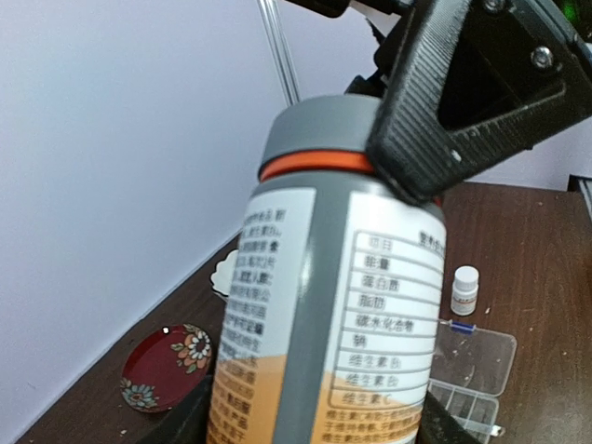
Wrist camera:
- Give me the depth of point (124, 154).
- Close to 505 millimeters.
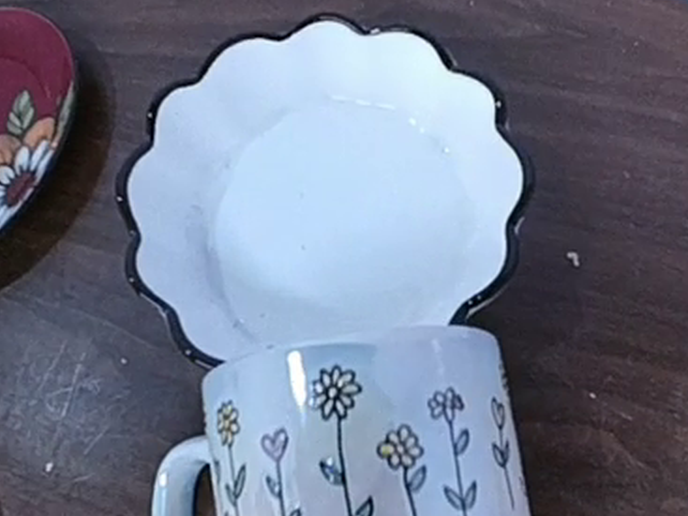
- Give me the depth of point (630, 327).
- Close to 226 millimeters.
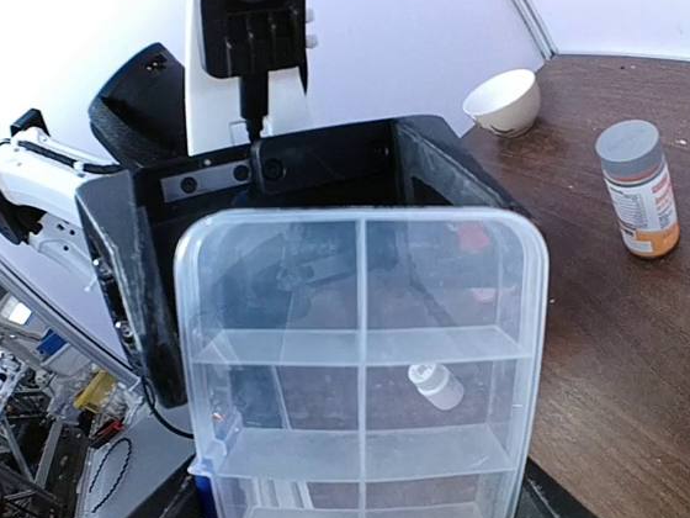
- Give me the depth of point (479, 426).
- Close to 74 millimeters.
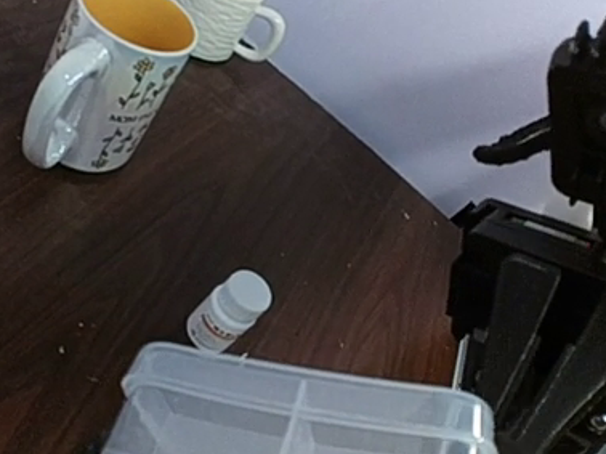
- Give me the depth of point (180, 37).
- Close to 344 millimeters.
